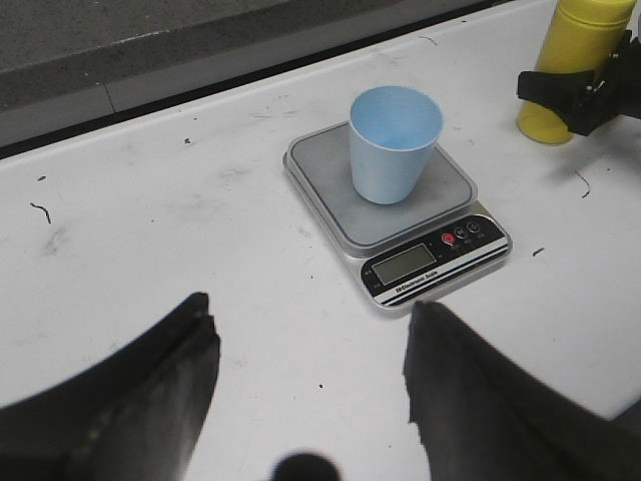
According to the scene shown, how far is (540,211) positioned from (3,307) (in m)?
0.496

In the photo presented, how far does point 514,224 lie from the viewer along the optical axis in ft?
1.577

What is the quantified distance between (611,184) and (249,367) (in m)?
0.410

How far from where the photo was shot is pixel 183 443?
96 mm

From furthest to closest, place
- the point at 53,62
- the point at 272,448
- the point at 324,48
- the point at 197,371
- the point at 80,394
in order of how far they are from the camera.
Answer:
the point at 324,48
the point at 53,62
the point at 272,448
the point at 197,371
the point at 80,394

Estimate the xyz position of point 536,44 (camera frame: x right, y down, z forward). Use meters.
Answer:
(0.289, -0.233, 0.665)

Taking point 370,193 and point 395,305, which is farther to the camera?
point 370,193

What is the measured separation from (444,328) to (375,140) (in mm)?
358

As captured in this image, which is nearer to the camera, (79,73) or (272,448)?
(272,448)

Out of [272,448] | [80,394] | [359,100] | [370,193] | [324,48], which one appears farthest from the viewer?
[324,48]

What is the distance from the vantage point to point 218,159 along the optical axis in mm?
521

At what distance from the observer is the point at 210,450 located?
1.153 feet

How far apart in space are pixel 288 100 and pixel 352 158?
0.199 metres

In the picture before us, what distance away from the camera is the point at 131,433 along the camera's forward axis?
73 mm

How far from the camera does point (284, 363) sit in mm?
391

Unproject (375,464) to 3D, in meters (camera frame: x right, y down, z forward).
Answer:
(0.038, 0.174, 0.349)

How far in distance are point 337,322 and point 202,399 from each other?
1.024 ft

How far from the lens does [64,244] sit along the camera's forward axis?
45.2 centimetres

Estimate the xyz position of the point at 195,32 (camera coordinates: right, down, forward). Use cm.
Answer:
(-12.9, -19.0, 50.7)

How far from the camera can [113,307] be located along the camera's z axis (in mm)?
416

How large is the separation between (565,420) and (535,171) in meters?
0.498

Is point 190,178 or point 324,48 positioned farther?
point 324,48

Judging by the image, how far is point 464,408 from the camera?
8.9 cm
